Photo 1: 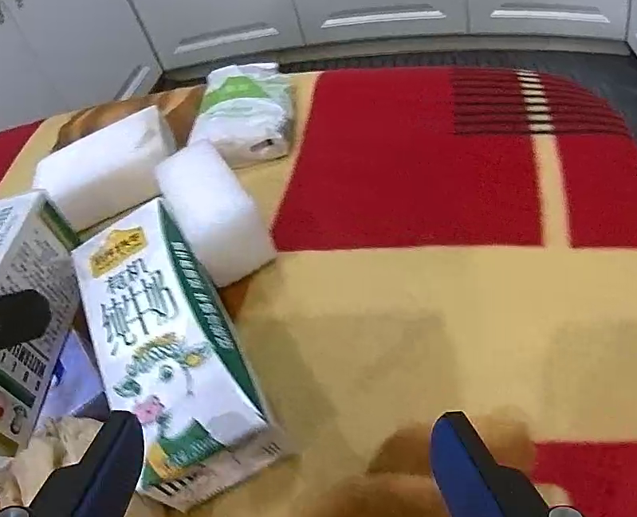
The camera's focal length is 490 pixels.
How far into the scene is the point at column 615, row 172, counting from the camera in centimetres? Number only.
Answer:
21.2
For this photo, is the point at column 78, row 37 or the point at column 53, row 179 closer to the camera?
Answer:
point at column 53, row 179
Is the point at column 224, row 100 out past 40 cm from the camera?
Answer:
nope
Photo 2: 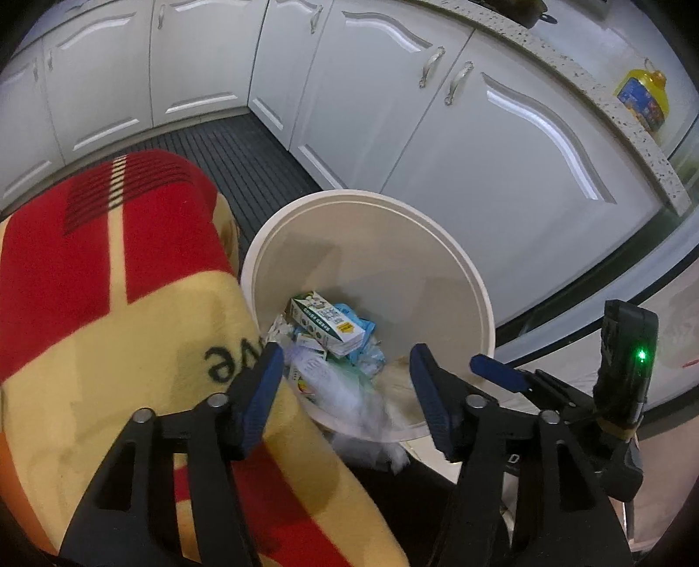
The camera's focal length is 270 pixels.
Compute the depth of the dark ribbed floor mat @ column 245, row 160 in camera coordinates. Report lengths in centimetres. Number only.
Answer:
89.3
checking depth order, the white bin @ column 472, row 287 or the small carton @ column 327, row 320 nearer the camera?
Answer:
white bin
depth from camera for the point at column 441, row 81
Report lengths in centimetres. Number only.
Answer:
38.9
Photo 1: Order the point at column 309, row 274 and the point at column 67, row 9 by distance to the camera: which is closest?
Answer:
point at column 309, row 274
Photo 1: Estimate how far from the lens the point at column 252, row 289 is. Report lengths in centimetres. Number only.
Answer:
21.1
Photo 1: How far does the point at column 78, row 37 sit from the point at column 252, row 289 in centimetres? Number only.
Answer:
112.2
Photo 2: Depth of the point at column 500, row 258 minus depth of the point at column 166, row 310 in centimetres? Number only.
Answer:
36.4
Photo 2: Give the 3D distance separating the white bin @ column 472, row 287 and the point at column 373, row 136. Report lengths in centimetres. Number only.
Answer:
48.4
